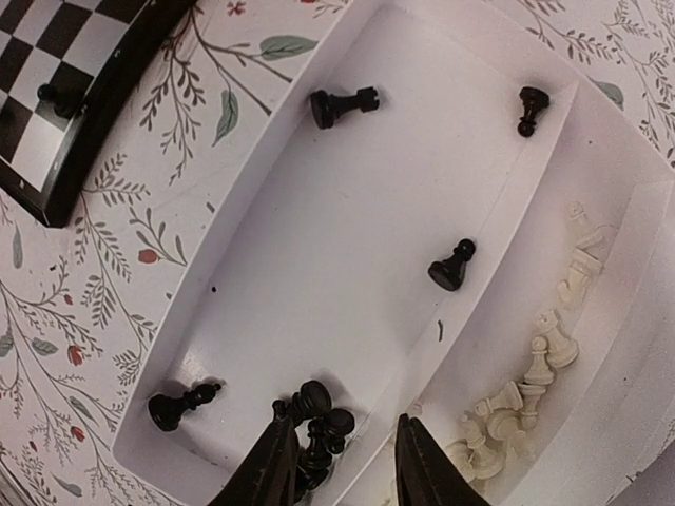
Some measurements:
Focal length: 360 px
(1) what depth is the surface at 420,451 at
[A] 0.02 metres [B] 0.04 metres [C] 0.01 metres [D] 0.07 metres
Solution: [D]
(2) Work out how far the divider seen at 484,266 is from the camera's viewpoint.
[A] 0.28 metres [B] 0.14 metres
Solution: [B]
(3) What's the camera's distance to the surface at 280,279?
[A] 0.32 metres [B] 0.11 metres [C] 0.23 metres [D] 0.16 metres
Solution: [D]
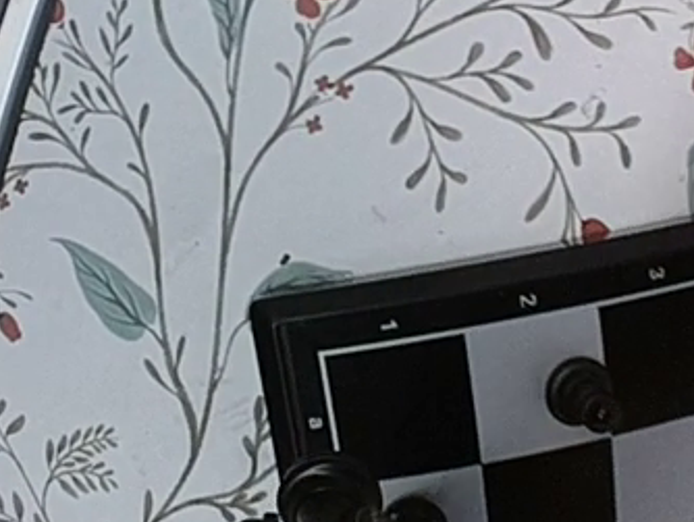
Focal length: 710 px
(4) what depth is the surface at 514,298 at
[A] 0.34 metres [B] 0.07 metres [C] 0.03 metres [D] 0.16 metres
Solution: [D]
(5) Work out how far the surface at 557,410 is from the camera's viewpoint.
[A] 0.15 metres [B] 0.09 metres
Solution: [A]
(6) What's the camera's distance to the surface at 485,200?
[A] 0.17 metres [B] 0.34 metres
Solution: [A]
